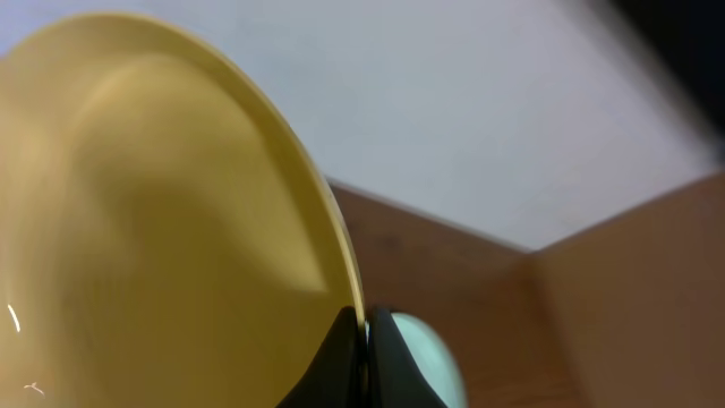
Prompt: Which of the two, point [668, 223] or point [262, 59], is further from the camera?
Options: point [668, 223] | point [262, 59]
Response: point [668, 223]

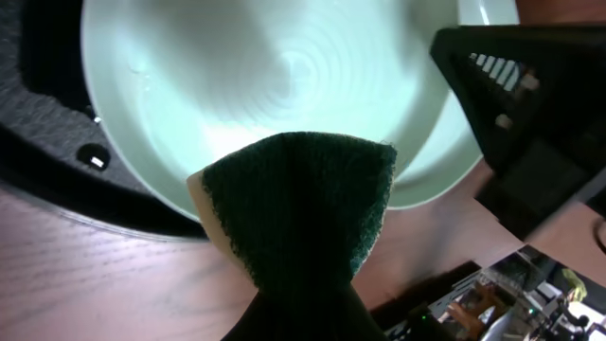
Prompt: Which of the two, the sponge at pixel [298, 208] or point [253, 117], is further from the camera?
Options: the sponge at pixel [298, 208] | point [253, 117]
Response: point [253, 117]

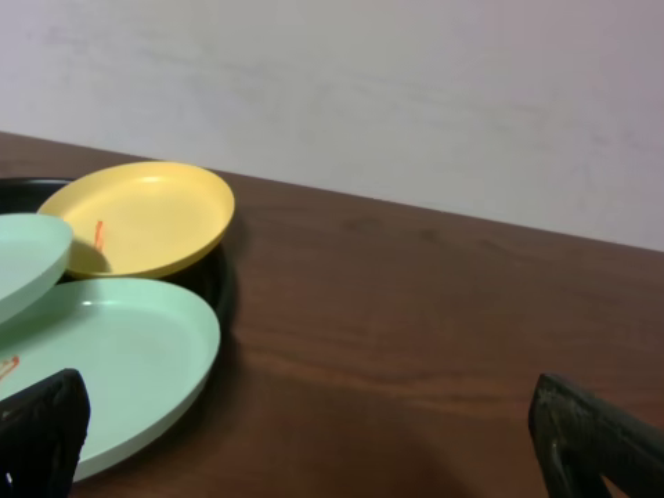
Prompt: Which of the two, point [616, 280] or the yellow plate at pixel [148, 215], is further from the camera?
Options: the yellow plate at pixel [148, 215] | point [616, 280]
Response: point [616, 280]

